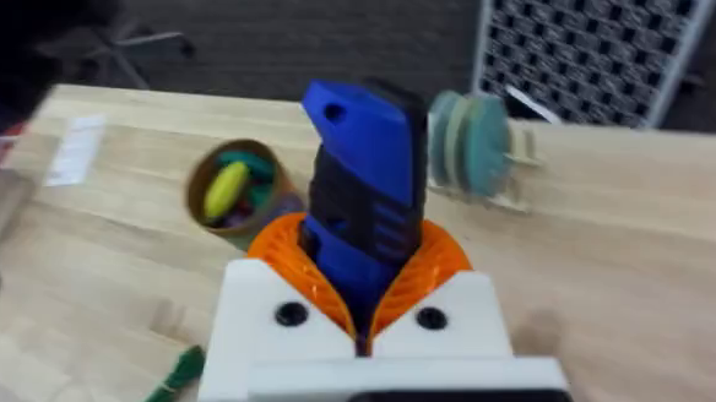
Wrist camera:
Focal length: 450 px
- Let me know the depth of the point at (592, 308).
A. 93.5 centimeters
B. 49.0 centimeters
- B.
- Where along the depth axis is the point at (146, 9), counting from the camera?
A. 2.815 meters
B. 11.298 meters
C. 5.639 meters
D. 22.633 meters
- A.
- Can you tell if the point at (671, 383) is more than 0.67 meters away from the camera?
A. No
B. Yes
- A.
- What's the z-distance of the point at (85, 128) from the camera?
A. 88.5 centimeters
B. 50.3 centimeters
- A.
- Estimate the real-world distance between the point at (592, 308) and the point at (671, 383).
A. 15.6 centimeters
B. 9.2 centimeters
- B.
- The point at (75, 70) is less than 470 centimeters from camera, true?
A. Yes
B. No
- A.
